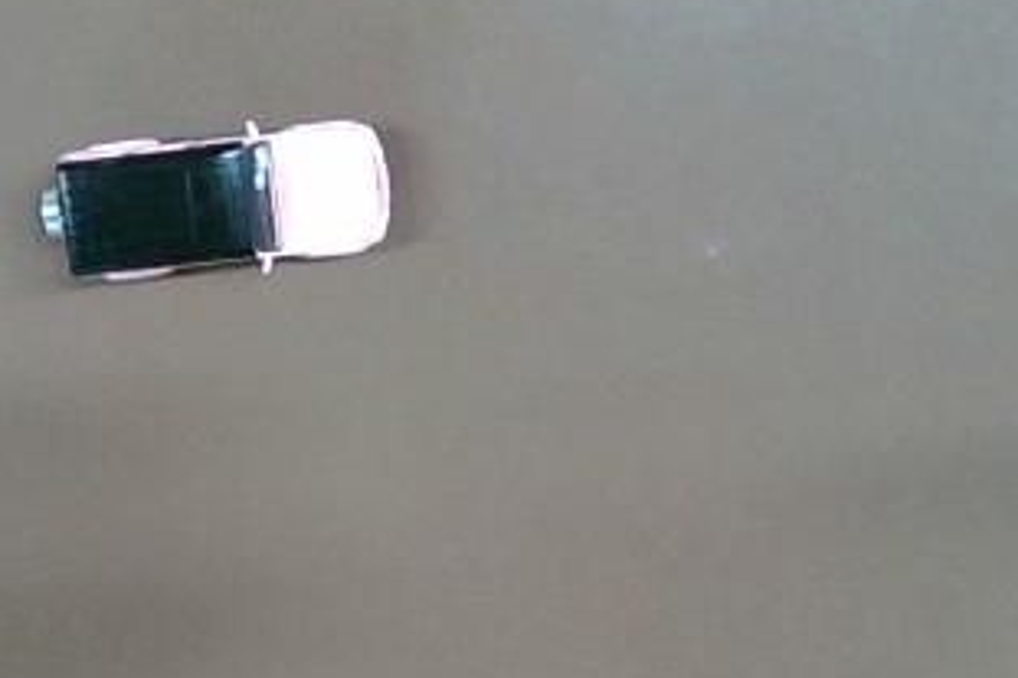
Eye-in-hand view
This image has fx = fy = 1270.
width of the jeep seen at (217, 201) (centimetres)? It measures about 4.8 cm.
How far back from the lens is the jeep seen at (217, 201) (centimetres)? Estimated at 48.0 cm.
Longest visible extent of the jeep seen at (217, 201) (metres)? Probably 0.134 m.
